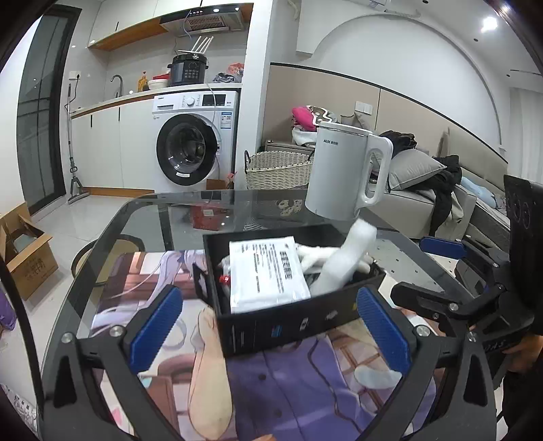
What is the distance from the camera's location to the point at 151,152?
1333 mm

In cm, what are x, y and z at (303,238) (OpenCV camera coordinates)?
(4.4, 1.8, 27.9)

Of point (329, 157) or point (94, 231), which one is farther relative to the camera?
point (94, 231)

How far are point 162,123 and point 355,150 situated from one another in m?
1.299

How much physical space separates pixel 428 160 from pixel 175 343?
1.652m

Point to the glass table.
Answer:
(136, 224)

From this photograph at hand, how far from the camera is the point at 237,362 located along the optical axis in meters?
0.171

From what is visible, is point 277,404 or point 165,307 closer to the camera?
point 165,307

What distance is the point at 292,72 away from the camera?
1.459 metres

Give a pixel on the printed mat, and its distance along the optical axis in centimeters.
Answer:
(292, 383), 15.4 centimeters

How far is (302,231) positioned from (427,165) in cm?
141.2

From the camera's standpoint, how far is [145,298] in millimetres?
220

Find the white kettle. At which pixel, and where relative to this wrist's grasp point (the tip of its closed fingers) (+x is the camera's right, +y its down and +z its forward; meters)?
(345,173), offset (0.170, -0.152, 0.308)

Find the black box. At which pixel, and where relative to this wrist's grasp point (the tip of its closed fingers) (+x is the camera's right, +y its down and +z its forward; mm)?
(292, 306), offset (17, 29, 25)

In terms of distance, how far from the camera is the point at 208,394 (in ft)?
0.441

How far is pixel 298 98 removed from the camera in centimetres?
157.0

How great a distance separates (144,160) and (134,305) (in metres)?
1.549

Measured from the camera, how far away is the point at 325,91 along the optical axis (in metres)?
1.518

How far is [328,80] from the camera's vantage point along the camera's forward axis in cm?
146.8

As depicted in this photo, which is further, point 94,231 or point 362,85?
point 362,85

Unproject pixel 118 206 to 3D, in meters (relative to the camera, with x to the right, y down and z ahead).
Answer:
(-1.284, -0.163, 1.418)

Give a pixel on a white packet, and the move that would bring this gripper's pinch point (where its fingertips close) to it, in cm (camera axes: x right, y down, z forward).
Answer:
(267, 270), offset (-0.3, 0.8, 6.6)

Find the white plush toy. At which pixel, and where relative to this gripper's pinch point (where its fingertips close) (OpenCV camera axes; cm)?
[342,261], offset (6.7, -0.2, 5.4)
